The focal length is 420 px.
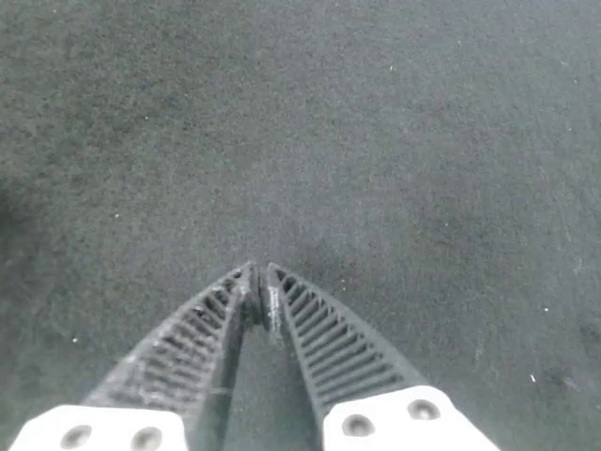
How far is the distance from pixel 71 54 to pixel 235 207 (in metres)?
0.102

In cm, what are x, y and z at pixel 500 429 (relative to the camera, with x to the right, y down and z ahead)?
(7.9, 8.5, 17.6)

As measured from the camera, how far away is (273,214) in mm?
187

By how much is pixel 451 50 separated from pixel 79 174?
20.1 cm

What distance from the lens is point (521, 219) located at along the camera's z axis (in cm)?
21.1

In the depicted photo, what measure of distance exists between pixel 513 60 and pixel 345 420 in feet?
0.784

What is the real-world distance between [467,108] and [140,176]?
0.551ft

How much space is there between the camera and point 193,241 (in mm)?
177

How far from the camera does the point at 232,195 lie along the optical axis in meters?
0.186

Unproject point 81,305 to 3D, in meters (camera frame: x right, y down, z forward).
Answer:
(-0.087, 0.030, 0.161)

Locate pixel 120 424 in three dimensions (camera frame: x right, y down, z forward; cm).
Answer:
(-3.4, 3.5, 7.6)

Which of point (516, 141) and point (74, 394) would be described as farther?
point (516, 141)

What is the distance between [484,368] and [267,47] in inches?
7.18

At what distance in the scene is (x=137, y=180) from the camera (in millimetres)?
180

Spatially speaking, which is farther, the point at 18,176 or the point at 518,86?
the point at 518,86

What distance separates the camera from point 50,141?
0.582ft

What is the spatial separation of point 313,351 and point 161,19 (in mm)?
183

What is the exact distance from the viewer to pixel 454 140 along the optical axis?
0.219 m

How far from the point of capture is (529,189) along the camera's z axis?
21.8cm

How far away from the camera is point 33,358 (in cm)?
15.2

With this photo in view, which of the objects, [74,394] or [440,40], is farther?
[440,40]
